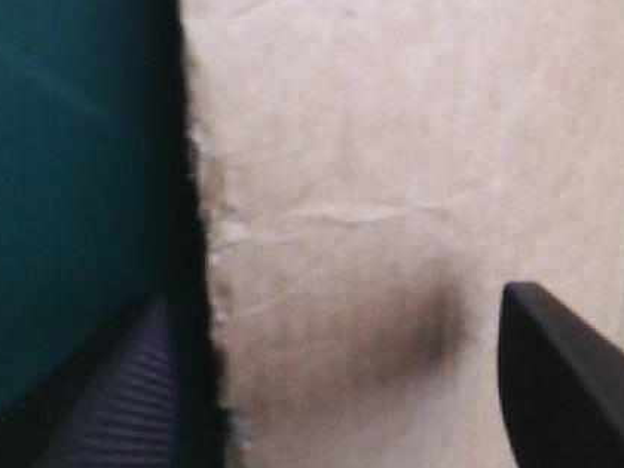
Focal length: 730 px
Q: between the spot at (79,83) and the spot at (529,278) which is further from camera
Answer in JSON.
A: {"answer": "spot at (529,278)"}
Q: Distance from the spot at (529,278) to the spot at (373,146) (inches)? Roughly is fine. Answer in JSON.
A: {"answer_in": 2}
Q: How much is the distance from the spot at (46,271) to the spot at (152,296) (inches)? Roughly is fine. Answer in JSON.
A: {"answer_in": 1}
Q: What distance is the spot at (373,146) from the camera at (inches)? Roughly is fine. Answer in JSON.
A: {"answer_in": 5}
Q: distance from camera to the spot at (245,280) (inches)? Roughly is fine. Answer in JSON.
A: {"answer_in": 4}
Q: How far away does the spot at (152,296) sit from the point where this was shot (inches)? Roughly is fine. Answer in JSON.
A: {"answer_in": 5}
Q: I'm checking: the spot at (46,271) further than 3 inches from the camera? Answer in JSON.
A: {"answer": true}
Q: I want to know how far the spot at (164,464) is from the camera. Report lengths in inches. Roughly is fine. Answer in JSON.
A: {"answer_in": 5}
